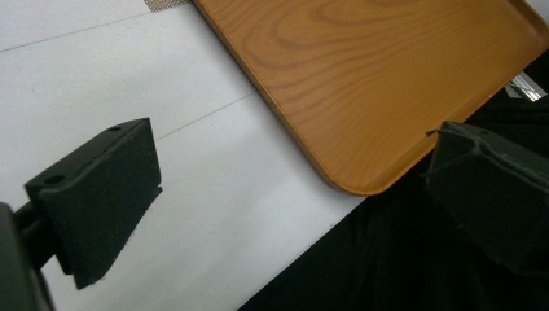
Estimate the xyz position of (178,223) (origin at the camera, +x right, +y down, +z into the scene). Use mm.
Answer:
(-54, 38, 156)

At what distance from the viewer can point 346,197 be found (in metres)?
0.19

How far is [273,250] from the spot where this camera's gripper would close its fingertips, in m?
0.08

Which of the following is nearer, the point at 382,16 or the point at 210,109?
the point at 210,109

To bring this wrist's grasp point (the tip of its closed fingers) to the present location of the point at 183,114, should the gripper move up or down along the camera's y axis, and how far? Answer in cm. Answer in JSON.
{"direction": "up", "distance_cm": 2.2}

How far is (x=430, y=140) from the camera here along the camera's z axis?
0.23m

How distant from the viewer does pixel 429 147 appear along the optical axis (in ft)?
0.70

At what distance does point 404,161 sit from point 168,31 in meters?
0.20

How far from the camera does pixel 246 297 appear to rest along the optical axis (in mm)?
151

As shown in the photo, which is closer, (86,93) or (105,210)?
(105,210)

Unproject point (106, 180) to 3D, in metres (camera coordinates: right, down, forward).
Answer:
(-0.040, 0.006, 0.066)

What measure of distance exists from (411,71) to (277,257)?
0.20m

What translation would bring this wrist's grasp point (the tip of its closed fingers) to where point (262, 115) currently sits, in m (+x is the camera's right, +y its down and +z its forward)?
(-0.013, -0.023, 0.091)

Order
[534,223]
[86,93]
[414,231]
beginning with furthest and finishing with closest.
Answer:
[414,231]
[86,93]
[534,223]

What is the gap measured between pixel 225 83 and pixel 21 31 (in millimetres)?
126

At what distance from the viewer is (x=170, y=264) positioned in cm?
14.7

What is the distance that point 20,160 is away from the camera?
0.14 metres

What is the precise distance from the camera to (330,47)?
23.7 centimetres

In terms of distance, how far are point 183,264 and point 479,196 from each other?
0.14 m

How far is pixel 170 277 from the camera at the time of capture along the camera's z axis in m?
0.14

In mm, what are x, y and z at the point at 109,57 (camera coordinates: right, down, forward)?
(-107, -64, 181)

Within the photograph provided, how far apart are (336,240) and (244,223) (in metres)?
0.11

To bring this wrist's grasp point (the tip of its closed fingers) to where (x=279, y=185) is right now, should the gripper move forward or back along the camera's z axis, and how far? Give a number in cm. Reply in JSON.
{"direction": "forward", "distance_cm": 7.4}

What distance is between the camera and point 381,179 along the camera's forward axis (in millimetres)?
197

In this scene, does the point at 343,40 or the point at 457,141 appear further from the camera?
the point at 343,40

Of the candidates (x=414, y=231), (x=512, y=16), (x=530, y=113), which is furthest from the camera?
(x=512, y=16)
